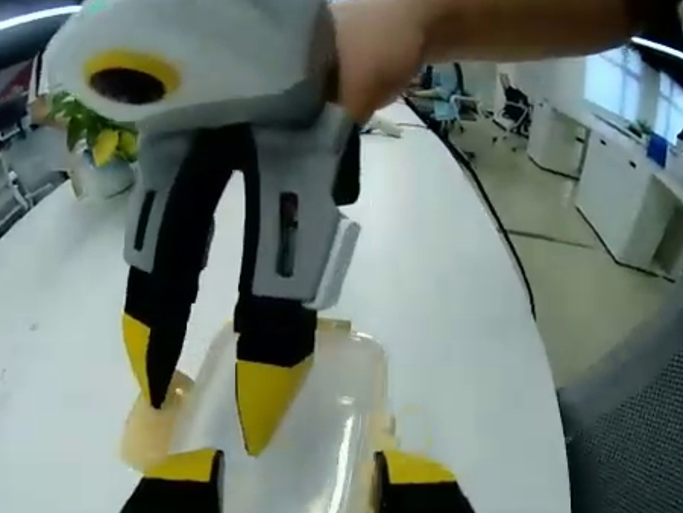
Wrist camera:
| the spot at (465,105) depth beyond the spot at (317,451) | 229.6 centimeters |
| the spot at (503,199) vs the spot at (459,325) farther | The spot at (503,199) |
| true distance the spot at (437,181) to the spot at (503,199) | 226.8 centimeters |
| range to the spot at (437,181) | 53.8 centimeters |
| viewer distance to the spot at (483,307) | 30.5 centimeters |
